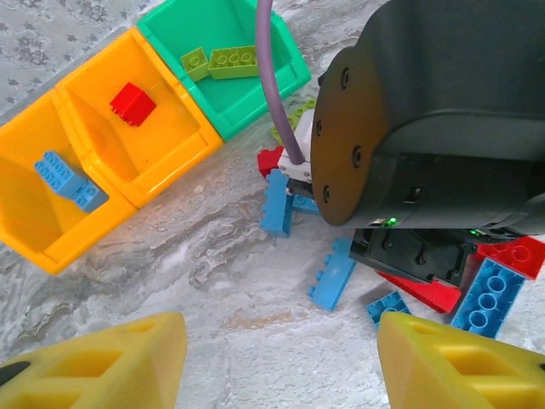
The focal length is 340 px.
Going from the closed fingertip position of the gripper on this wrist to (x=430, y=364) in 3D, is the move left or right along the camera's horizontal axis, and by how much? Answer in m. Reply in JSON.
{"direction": "right", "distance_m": 0.028}

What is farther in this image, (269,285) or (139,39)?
(139,39)

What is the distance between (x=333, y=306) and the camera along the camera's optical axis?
28.7cm

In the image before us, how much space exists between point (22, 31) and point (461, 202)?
627 mm

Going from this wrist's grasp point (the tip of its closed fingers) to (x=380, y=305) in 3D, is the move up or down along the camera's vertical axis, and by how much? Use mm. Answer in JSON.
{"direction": "down", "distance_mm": 51}

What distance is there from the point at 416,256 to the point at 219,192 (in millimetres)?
242

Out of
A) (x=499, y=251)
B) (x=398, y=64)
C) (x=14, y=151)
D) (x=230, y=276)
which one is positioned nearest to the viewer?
(x=398, y=64)

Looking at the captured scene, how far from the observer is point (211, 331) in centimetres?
33.1

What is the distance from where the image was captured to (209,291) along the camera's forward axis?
34.5 centimetres

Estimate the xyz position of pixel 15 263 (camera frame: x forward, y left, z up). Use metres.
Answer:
(0.420, 0.332, -0.075)

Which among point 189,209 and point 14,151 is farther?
point 14,151

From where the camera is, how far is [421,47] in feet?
0.243

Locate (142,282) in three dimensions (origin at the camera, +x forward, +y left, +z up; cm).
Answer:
(36.8, 14.8, -8.5)

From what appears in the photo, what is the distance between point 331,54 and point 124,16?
367mm

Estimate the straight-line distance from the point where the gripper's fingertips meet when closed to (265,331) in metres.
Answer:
0.241

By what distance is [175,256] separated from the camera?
368mm

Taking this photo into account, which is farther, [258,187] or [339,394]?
[258,187]

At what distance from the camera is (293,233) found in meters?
0.344

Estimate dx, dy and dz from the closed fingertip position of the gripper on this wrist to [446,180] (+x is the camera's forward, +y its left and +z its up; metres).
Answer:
(0.002, -0.047, 0.042)

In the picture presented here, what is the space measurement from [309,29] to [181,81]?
0.631 ft

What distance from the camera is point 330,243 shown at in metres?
0.331

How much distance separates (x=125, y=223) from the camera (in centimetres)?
39.9

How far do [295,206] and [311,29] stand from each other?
248mm

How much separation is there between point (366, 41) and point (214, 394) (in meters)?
0.325

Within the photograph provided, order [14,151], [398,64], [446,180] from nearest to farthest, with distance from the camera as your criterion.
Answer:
[398,64] → [446,180] → [14,151]

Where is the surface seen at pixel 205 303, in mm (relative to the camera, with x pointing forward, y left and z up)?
(342, 73, -101)

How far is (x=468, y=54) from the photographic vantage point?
0.076 metres
